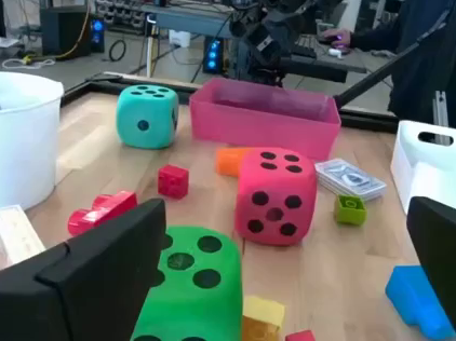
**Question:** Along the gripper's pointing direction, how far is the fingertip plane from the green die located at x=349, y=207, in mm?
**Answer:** roughly 275 mm

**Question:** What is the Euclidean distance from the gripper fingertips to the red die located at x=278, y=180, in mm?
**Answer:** roughly 231 mm

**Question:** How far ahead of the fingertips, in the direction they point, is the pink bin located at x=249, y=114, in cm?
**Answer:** roughly 44.0 cm

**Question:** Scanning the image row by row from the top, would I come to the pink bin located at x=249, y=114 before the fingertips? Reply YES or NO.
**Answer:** YES

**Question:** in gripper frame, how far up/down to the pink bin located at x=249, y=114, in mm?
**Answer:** 81 mm down

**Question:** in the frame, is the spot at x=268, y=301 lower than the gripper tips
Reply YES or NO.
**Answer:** YES

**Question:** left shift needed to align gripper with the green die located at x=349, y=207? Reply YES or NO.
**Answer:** NO

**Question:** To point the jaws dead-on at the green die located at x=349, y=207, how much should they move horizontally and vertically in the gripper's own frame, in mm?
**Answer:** 99 mm right / 153 mm down

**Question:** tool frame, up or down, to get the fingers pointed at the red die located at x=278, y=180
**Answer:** down

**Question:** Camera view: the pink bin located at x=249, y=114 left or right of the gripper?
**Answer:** left

